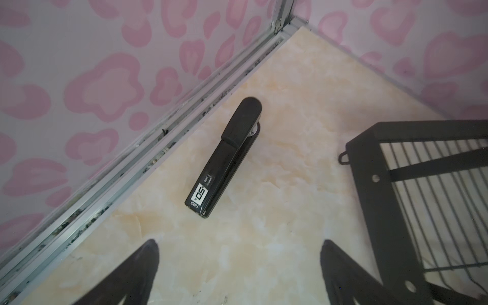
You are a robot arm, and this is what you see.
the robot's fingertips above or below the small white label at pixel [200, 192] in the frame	below
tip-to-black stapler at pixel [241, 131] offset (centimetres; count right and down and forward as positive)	[+0.7, -1.9, +12.6]
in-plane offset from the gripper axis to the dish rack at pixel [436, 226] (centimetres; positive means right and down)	[+25.9, +9.0]
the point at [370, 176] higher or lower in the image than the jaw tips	higher
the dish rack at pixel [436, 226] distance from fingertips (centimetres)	28.9
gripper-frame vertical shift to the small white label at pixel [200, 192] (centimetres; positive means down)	+3.6
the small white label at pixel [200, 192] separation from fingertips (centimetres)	10.6
